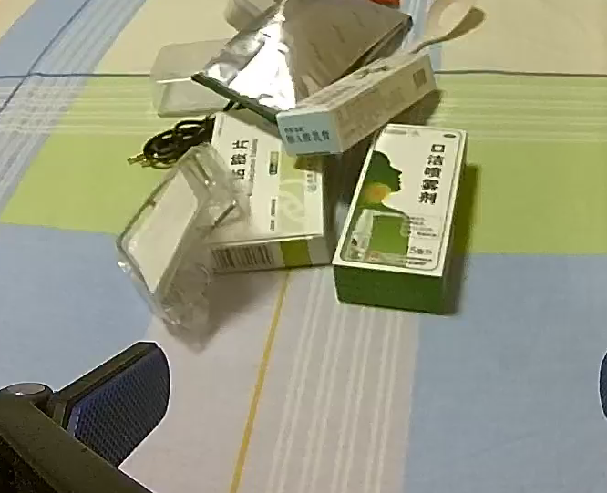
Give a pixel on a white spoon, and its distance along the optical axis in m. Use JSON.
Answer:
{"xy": [452, 13], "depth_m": 0.526}

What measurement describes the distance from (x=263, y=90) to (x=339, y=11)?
0.328ft

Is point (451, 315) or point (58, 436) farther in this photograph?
point (451, 315)

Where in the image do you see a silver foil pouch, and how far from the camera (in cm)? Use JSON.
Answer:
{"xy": [303, 51], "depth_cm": 44.1}

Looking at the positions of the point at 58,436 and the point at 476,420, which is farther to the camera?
the point at 476,420

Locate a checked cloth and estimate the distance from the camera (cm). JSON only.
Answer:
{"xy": [34, 137], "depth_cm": 51.2}

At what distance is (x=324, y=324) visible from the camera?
0.36 metres

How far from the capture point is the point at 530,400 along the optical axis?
312mm

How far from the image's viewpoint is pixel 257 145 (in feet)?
1.40

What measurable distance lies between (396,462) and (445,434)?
2.6 centimetres

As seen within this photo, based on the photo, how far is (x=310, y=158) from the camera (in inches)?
16.09

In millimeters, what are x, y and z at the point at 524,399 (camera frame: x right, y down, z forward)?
(104, 75, 312)

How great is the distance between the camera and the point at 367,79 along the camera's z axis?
1.348 ft

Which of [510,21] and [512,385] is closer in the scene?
[512,385]

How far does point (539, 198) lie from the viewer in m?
0.40

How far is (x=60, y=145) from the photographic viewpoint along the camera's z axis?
501 mm

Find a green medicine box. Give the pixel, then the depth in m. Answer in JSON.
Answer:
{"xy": [404, 215], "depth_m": 0.360}

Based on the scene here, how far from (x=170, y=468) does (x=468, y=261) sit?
0.19 metres

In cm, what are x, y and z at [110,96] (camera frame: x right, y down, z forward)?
(-15.7, -11.8, 53.2)

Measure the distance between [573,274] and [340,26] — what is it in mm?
241

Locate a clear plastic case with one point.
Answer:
(183, 238)

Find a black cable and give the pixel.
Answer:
(176, 137)

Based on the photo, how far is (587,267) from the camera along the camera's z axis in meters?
0.36
